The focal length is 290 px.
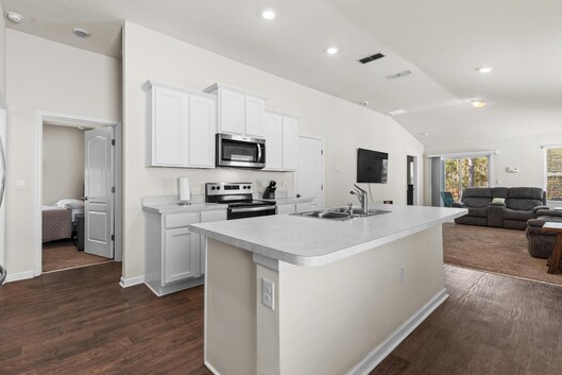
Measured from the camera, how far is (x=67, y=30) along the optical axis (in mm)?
3385

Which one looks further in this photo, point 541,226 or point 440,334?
point 541,226

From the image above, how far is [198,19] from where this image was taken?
125 inches

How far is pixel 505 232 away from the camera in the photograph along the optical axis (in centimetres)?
637

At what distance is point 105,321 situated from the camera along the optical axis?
7.77 ft

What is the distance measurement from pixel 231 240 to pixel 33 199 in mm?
3300

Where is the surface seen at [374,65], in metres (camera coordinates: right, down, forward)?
(1.39, -1.80, 4.31)

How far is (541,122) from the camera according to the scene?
6.67m

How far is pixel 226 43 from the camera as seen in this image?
3675 millimetres

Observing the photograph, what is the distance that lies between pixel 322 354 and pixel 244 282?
53 centimetres

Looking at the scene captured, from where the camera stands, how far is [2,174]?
4.92ft

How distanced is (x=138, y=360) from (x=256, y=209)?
6.48 ft

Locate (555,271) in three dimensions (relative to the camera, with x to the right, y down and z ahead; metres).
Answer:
(3.32, 1.02, 3.42)

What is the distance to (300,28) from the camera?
329 cm

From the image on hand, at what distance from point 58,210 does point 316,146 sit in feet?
15.0

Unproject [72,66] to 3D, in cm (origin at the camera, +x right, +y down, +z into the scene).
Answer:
(-255, -148, 371)

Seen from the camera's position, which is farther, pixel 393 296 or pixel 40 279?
pixel 40 279

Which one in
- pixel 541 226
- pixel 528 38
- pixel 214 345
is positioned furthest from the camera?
pixel 541 226

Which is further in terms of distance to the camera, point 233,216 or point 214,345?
point 233,216

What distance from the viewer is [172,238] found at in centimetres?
294

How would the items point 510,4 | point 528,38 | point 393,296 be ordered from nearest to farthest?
1. point 393,296
2. point 510,4
3. point 528,38

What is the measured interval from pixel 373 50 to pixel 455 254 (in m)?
3.20

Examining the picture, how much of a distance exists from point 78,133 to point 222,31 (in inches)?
207
